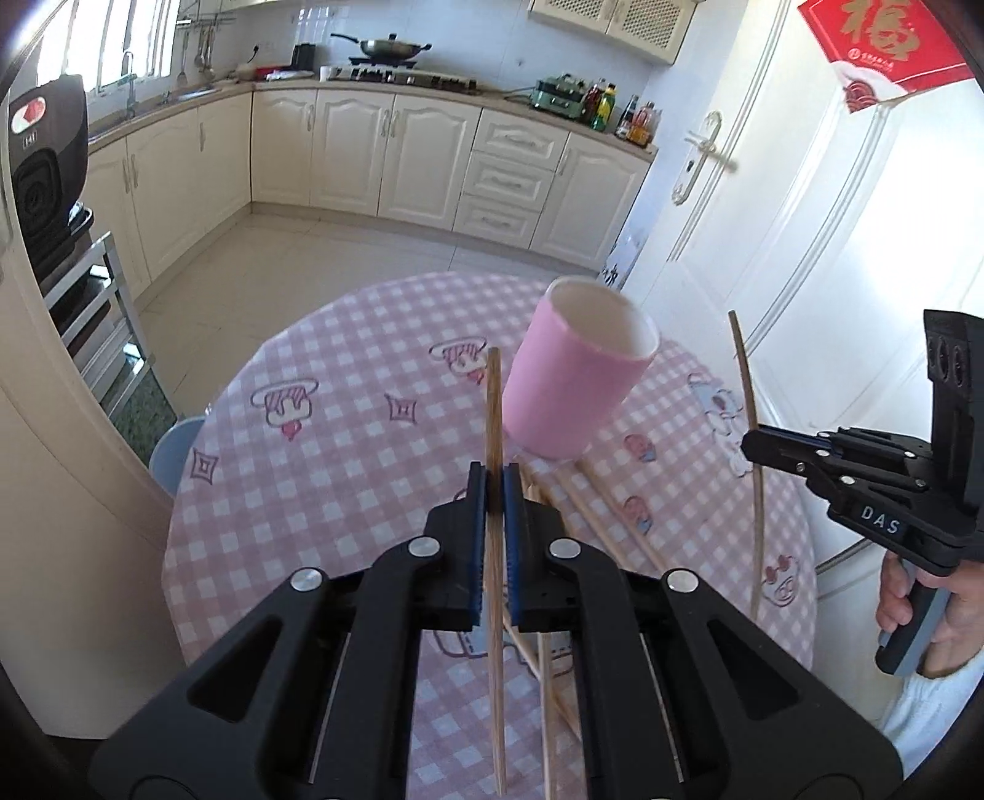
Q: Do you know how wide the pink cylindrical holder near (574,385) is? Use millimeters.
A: 75 millimeters
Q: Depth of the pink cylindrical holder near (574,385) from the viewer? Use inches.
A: 8.8 inches
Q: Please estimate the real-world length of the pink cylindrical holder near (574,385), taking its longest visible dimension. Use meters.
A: 0.133 meters
